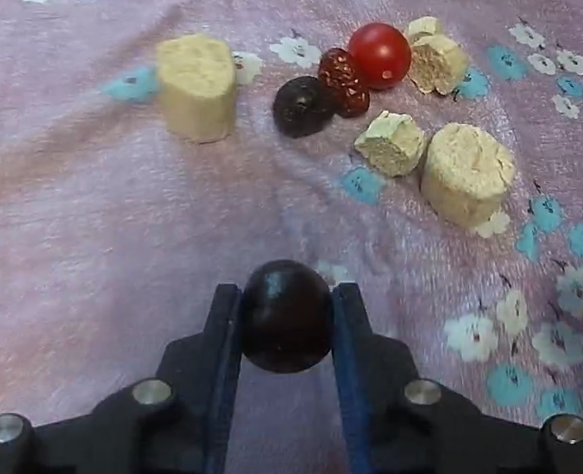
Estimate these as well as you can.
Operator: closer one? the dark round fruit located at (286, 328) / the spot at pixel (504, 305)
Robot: the dark round fruit located at (286, 328)
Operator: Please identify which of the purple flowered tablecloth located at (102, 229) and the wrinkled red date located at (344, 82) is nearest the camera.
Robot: the purple flowered tablecloth
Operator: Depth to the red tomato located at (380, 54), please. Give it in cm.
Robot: 19.7 cm
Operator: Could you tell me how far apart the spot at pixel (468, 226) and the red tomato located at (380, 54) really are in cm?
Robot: 8.2 cm
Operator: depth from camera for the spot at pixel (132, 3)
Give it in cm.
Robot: 21.9 cm
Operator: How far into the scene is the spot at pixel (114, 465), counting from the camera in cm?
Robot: 6.5 cm
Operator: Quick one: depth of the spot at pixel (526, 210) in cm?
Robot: 20.0 cm
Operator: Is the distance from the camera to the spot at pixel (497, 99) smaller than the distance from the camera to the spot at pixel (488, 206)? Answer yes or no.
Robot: no
